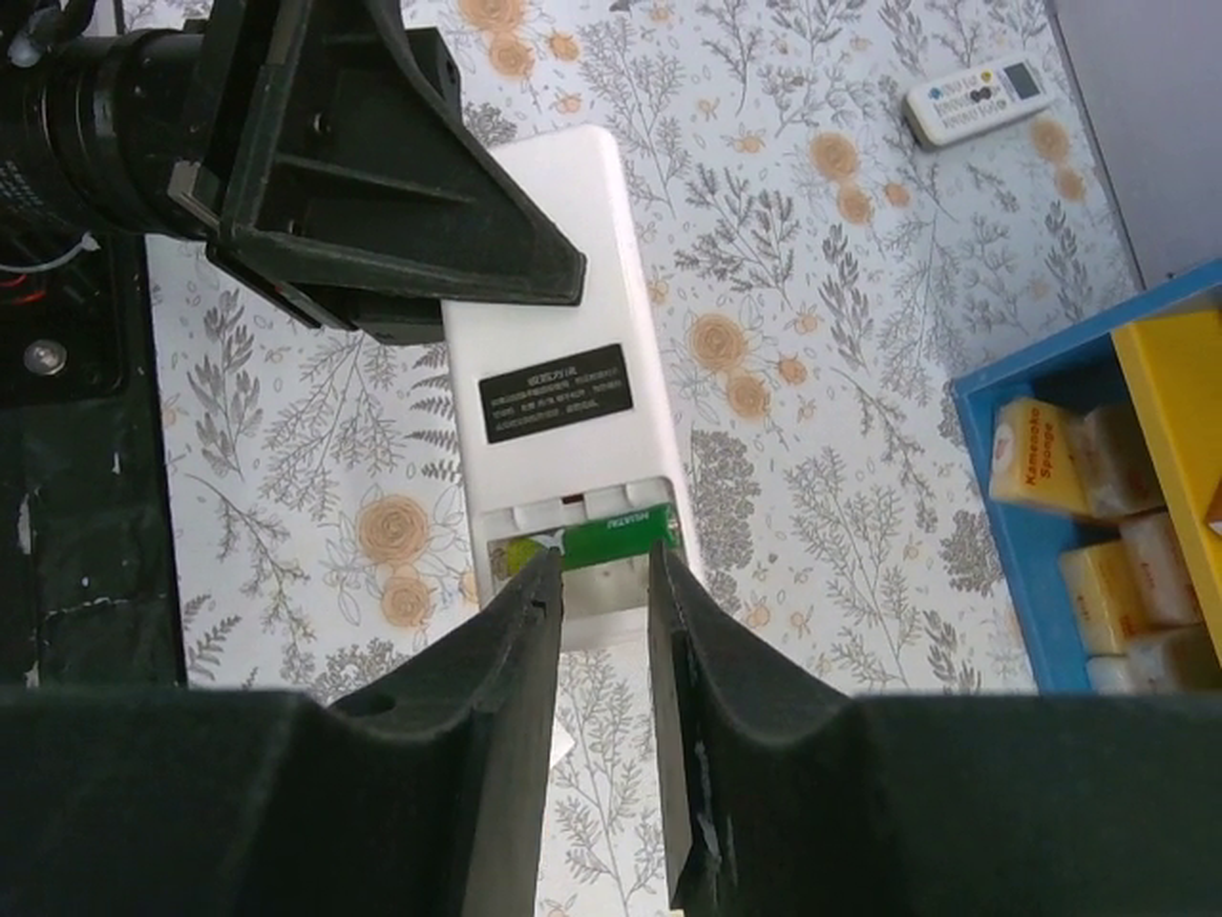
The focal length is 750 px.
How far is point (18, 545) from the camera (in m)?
0.384
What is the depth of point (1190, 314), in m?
0.406
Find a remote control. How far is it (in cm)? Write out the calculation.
Position in the image: (948, 109)
Edge pixels: (966, 69), (987, 130)
Size in the image = sqrt((987 - 966)^2 + (130 - 69)^2) = 65 px
Physical size ≈ 5.1 cm
Depth = focal length * physical size / size in the image = 750 * 5.1 / 65 = 58.8 cm
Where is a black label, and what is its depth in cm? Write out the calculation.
Position in the image: (548, 396)
Edge pixels: (485, 412), (626, 376)
Size in the image = sqrt((626 - 485)^2 + (412 - 376)^2) = 146 px
Physical size ≈ 3.6 cm
Depth = focal length * physical size / size in the image = 750 * 3.6 / 146 = 18.5 cm
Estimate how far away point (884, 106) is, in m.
0.572
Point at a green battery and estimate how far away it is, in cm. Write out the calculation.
Position in the image: (625, 535)
Edge pixels: (508, 561), (677, 524)
Size in the image = sqrt((677 - 508)^2 + (561 - 524)^2) = 173 px
Physical size ≈ 4.1 cm
Depth = focal length * physical size / size in the image = 750 * 4.1 / 173 = 17.8 cm
